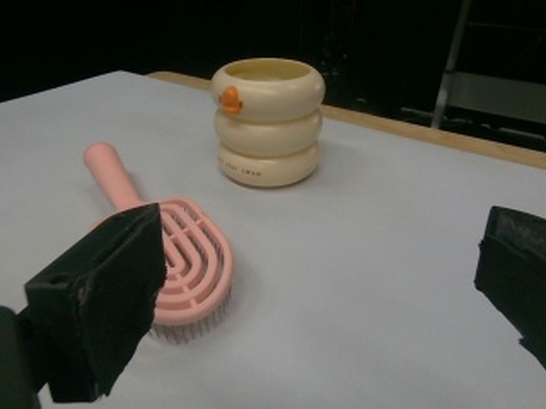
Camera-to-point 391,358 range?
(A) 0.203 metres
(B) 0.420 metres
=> A
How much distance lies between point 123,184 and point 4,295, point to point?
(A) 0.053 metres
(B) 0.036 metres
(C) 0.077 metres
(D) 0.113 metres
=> D
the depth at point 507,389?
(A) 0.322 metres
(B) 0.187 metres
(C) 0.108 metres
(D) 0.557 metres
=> B
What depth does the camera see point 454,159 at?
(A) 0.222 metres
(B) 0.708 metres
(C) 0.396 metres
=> C
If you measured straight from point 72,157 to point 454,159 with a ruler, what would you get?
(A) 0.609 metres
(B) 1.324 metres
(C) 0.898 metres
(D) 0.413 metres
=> D
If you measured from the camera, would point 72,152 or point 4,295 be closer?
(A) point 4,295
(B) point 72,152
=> A
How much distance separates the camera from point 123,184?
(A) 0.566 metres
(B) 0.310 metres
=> B
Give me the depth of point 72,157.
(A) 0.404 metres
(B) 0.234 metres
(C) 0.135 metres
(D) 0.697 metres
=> A
